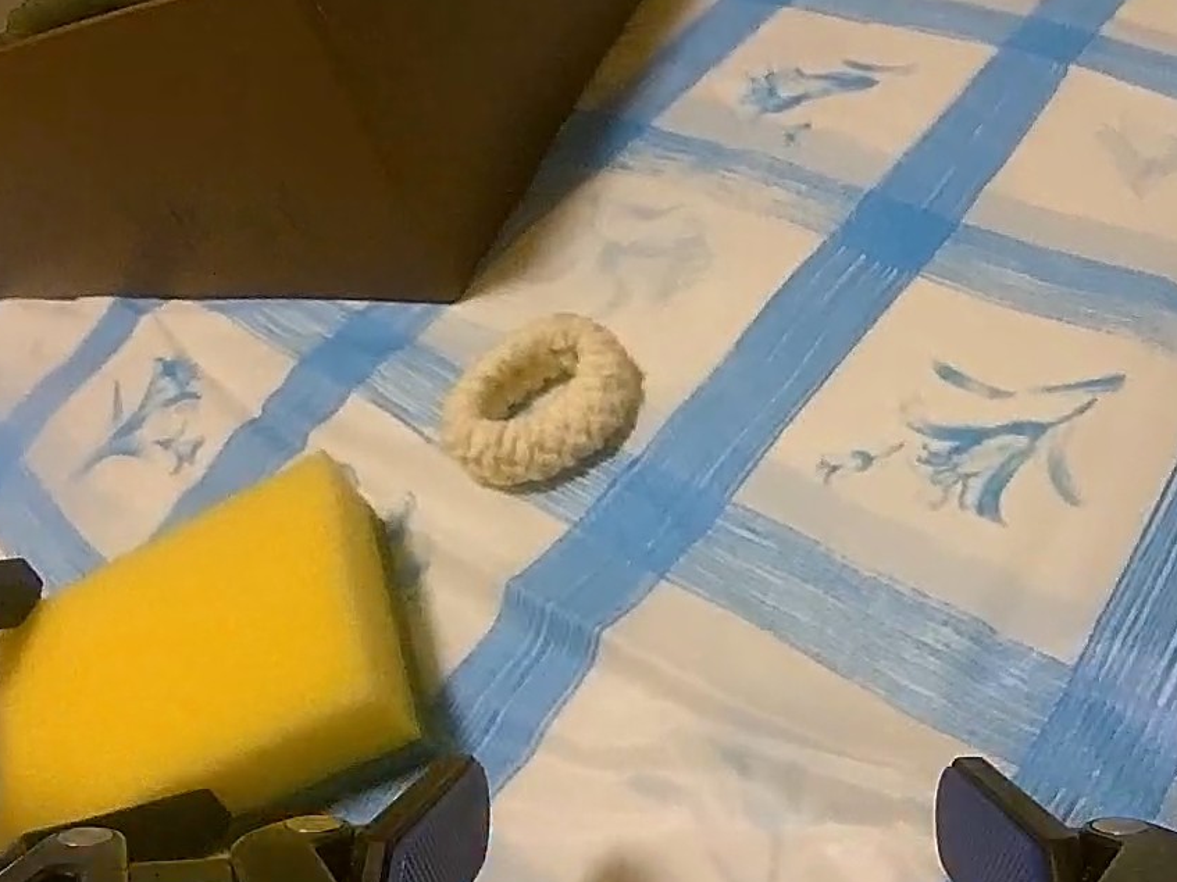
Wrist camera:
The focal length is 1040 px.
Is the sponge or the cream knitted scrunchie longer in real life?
the sponge
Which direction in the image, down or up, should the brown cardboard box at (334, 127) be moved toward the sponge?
down
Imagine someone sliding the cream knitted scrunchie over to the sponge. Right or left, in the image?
left
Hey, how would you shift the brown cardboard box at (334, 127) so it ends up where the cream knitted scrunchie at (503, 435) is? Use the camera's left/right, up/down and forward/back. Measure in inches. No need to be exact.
right 2 inches, down 3 inches, forward 0 inches
